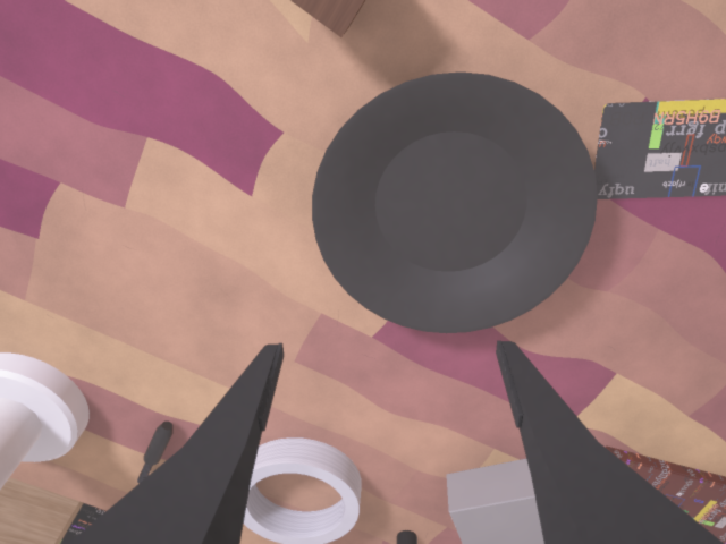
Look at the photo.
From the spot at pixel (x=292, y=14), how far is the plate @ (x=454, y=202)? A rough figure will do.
129 millimeters
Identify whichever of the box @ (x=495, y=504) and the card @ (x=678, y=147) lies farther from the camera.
The box
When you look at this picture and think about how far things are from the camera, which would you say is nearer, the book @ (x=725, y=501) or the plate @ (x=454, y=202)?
The plate
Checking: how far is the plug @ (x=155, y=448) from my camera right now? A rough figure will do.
424 millimeters
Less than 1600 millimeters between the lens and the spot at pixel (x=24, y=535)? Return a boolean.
True
